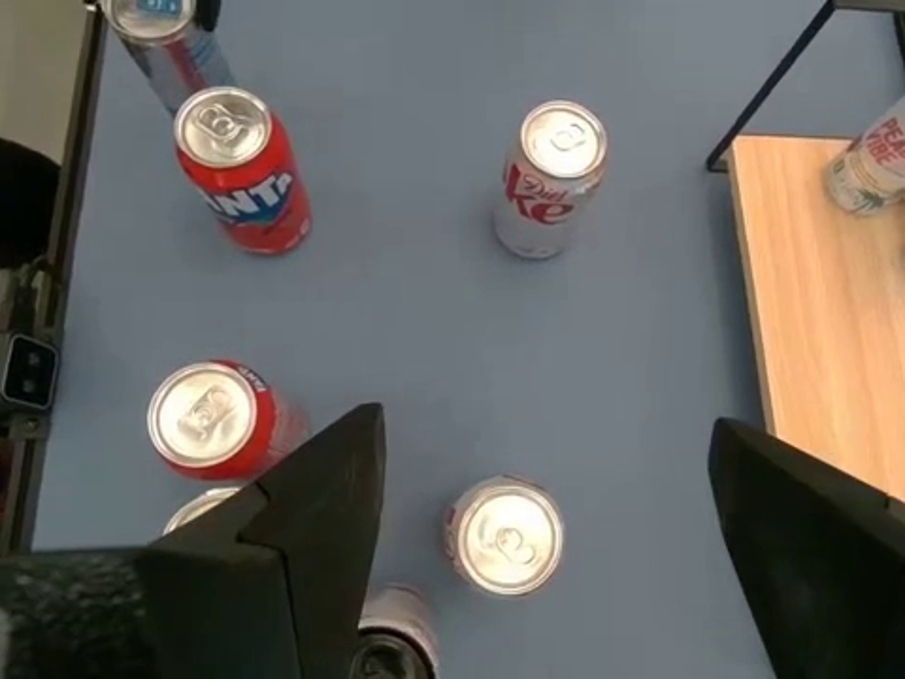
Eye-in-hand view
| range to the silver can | 325 mm |
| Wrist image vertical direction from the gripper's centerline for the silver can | down |
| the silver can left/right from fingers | left: 9 mm |
